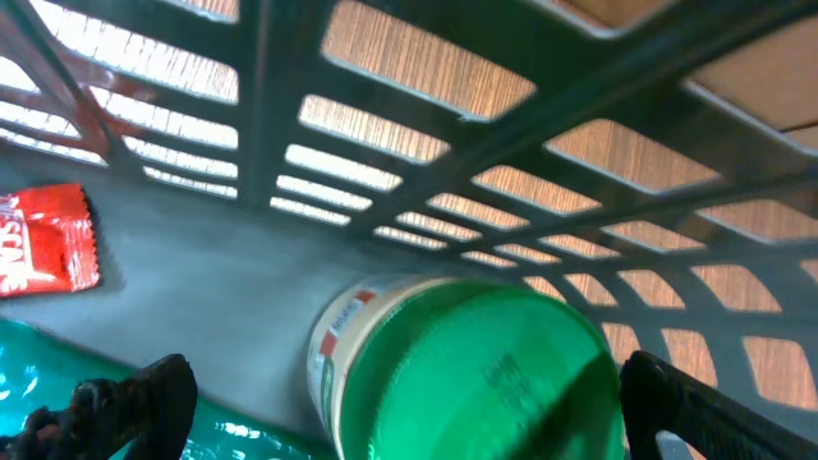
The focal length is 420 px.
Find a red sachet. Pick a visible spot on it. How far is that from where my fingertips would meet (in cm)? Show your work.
Where the fingertips would meet: at (406, 377), depth: about 9.5 cm
Red sachet: at (46, 231), depth: about 12.8 cm
Forward = object depth - fingertip depth = 12.8 - 9.5 = 3.3 cm
Right of the fingertips: about -11.3 cm
Down from the fingertips: about -3.3 cm
Distance = sqrt(forward^2 + right^2 + down^2) = sqrt(3.3^2 + (-11.3)^2 + (-3.3)^2) = 12.2 cm
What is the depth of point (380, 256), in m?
0.16
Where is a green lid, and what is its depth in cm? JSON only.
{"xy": [483, 382], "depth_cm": 8.7}
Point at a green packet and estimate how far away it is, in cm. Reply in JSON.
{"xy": [44, 366], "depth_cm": 12.3}
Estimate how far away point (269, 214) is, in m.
0.15
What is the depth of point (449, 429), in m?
0.08
